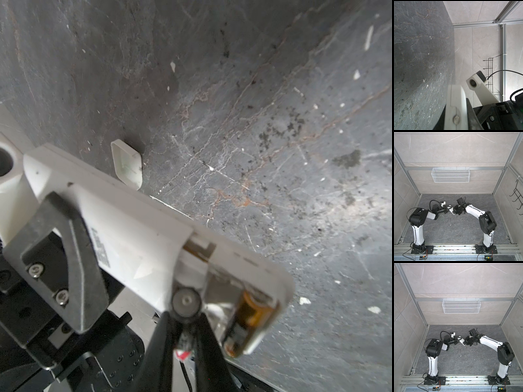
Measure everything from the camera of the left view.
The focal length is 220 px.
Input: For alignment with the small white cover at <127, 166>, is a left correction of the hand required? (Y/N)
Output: Y
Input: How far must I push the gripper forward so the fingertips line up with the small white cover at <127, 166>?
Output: 19.6 cm
